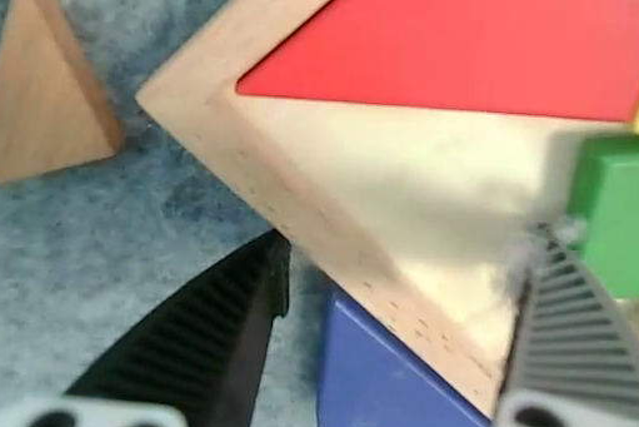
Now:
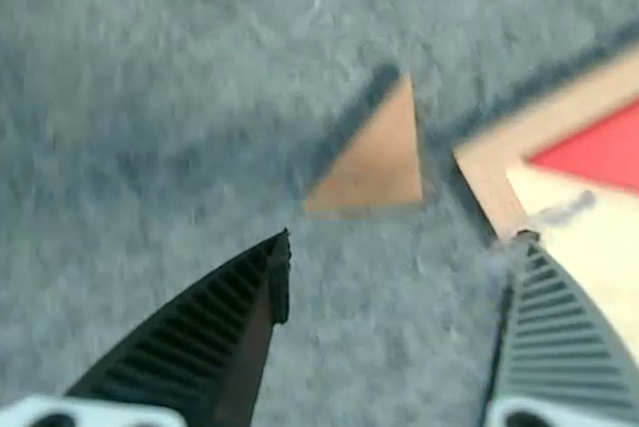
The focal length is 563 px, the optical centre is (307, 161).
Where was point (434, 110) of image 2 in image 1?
[107, 17]
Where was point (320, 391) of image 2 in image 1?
hidden
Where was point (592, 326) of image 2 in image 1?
on the gripper
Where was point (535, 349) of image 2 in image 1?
on the gripper
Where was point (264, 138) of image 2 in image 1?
out of view
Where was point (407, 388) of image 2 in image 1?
hidden
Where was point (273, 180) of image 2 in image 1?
out of view
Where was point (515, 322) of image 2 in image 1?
on the gripper
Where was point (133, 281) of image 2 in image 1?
out of view
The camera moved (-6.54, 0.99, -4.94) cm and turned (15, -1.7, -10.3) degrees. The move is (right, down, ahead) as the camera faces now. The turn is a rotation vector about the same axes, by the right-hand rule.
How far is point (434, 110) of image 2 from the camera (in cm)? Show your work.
Match in image 1: (107, 17)
Lens distortion: small
Without the rotation = (107, 17) rotated by (-15, 1.7, 10.3) degrees = (147, 137)
Shift in x = 147 - 434 = -287 px
Pixels from centre = 147 - 307 = -160 px
Depth = (focal length × move right - pixels from centre × move ahead) / shift = (563 × (-6.54) - (-160) × (-4.94)) / (-287) = (-3682.02 - 790.4) / (-287) = -4472.42 / (-287) = 15.6 cm
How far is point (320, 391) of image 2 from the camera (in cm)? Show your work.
Match in image 1: hidden, so can't triangulate
Depth by eye ≈ 18.2 cm
